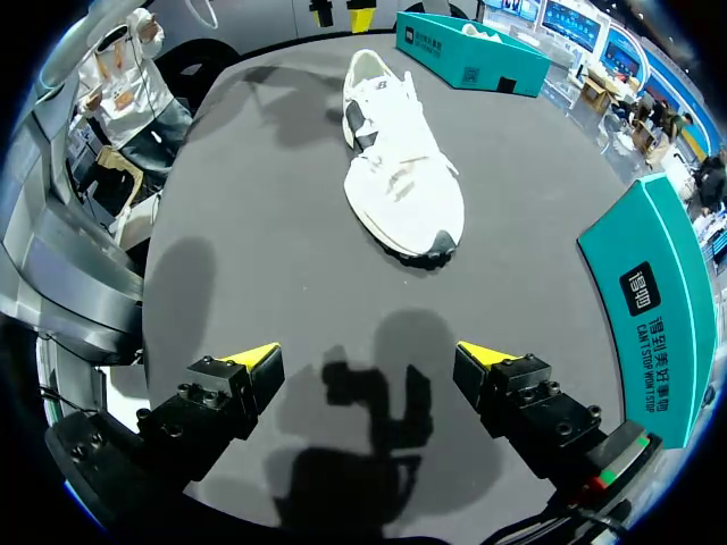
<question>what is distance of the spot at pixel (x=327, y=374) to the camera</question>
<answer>197mm</answer>
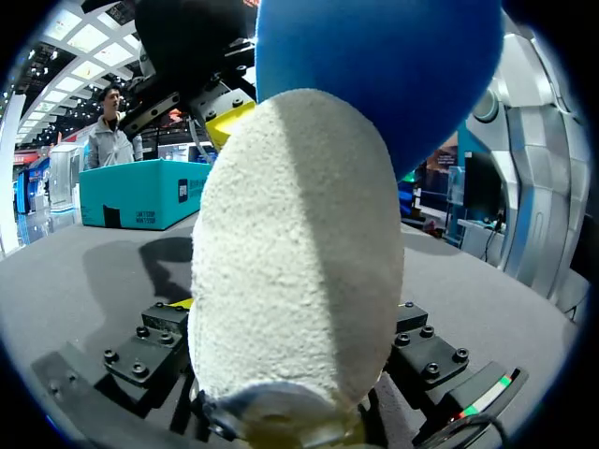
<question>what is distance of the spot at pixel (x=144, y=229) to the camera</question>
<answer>326mm</answer>
